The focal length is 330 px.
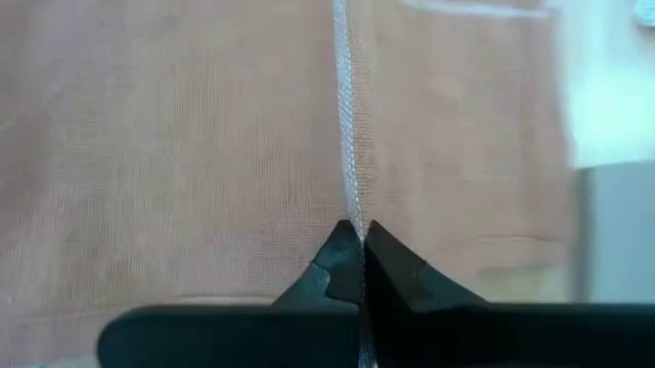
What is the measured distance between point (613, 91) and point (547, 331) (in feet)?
0.796

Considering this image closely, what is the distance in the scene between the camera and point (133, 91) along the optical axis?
0.144 metres

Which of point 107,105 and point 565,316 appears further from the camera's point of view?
point 107,105

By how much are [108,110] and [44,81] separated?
0.025m

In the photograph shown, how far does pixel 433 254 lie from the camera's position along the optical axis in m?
0.153

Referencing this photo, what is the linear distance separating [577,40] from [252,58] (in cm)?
18.8

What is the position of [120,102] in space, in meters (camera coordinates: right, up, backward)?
(-0.090, 0.035, -0.142)

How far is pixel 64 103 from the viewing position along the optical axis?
0.136m

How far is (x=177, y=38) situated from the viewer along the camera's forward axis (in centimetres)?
14.9

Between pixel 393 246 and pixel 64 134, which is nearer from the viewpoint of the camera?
pixel 393 246

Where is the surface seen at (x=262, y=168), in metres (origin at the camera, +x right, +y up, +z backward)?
(-0.030, 0.007, -0.152)

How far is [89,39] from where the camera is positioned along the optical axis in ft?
0.455

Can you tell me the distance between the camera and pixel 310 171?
15.5cm

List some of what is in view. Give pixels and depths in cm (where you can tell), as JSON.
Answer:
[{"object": "cloth", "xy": [276, 174], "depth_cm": 15.3}, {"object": "towel", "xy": [351, 199]}]

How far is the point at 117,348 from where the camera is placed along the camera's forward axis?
0.035 metres

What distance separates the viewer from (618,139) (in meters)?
0.202

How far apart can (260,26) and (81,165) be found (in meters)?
0.099

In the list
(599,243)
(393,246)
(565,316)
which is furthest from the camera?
(599,243)
